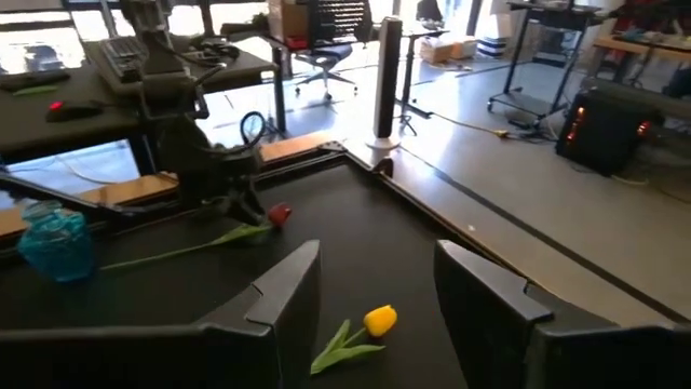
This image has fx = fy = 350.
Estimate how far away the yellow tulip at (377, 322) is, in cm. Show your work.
Real size: about 4.6 cm
Opposite edges: (367, 329), (395, 312)
Apparent size = sqrt((395 - 367)^2 + (329 - 312)^2) = 33 px
Depth = focal length * real size / apparent size = 350 * 4.6 / 33 = 48.8 cm
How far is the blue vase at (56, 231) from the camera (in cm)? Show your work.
Real size: about 12.5 cm
Opposite edges: (56, 201), (56, 280)
Apparent size = 280 - 201 = 79 px
Depth = focal length * real size / apparent size = 350 * 12.5 / 79 = 55.4 cm
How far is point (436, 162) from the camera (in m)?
2.683
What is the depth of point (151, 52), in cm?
52.1
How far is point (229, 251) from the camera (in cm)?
63.0
